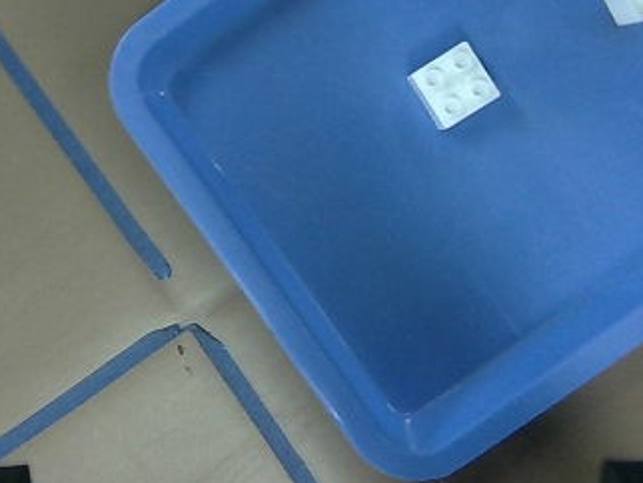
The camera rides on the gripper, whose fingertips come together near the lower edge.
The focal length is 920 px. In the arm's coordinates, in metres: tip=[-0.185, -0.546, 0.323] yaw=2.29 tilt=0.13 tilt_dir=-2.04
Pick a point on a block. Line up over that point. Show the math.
Block: at (454, 86)
Going straight down, the gripper lands at: (304, 260)
Error right in the image ≈ 0.079 m
Error up in the image ≈ 0.089 m
Image right, in the arm's axes = (cos(yaw), sin(yaw)) = (cos(2.29), sin(2.29)) = (-0.659, 0.752)
Image up, in the arm's axes = (-sin(yaw), cos(yaw)) = (-0.752, -0.659)
Move = error right × image right + error up × image up = 0.079 × (-0.659, 0.752) + 0.089 × (-0.752, -0.659) = (-0.119, 0.001) m
Goal = tip + move = (-0.185, -0.546) + (-0.119, 0.001) = (-0.304, -0.545) m
Length of the move = √((-0.119)² + 0.001²) = 0.119 m
Already lined up (within 0.02 m)? 0.119 ≥ 0.02, so no
